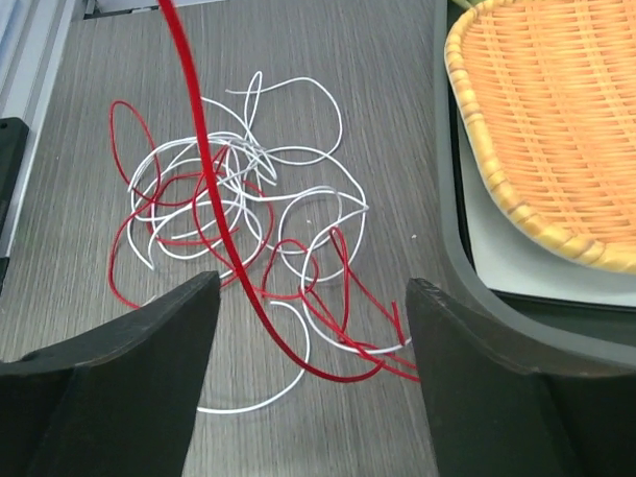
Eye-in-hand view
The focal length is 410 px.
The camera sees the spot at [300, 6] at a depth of 15.6 in.
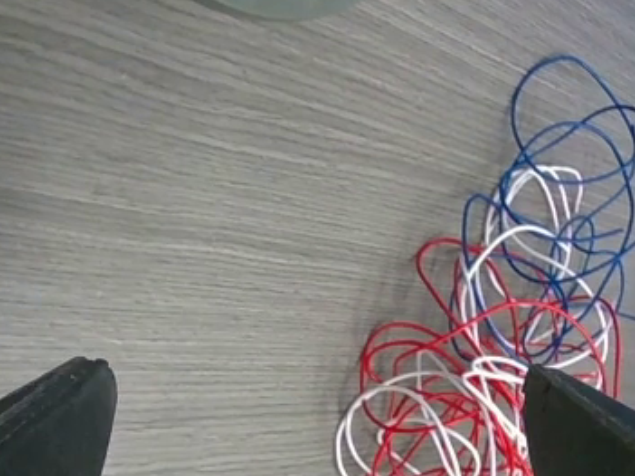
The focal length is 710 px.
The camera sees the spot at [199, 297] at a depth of 9.7 in.
